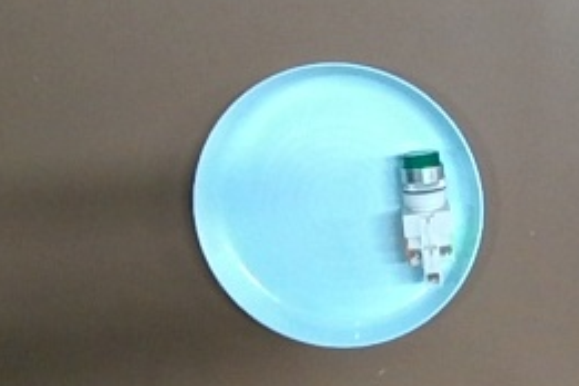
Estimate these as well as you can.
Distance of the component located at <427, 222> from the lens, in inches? approx. 20.6 inches
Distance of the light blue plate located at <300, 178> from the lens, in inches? approx. 21.8 inches
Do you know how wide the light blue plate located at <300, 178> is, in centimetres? approx. 18.5 centimetres
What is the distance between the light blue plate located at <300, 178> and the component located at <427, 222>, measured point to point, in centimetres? approx. 9.1 centimetres
